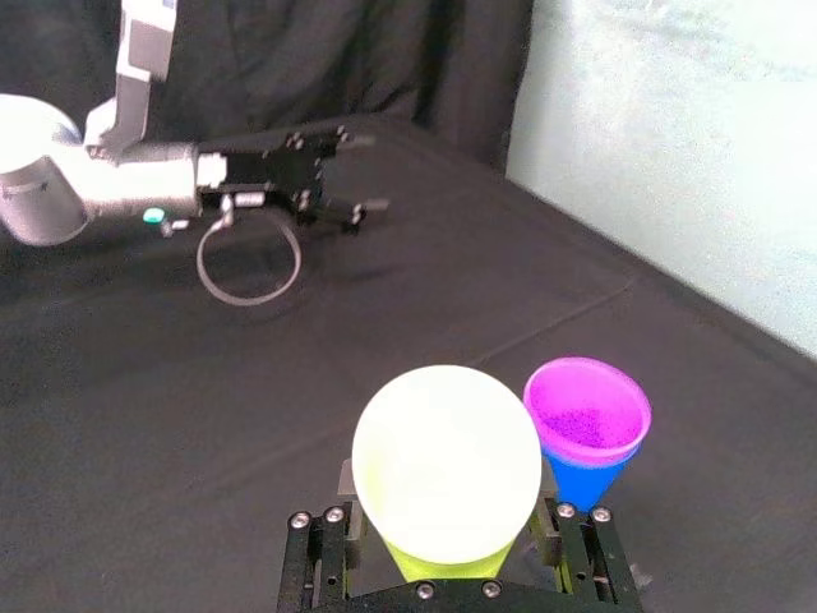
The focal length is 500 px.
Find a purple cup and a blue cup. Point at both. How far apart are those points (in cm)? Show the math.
Purple cup: at (587, 406), depth ≈ 30.3 cm
Blue cup: at (586, 479), depth ≈ 25.8 cm
Gap across the image ≈ 3.4 cm
Depth gap = 30.3 - 25.8 = 4.5 cm
Straight-line distance = √(gap across the image² + depth gap²) = √(3.4² + 4.5²) = 5.6 cm
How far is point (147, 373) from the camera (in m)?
0.402
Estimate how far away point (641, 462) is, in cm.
34.5
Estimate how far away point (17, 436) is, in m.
0.354
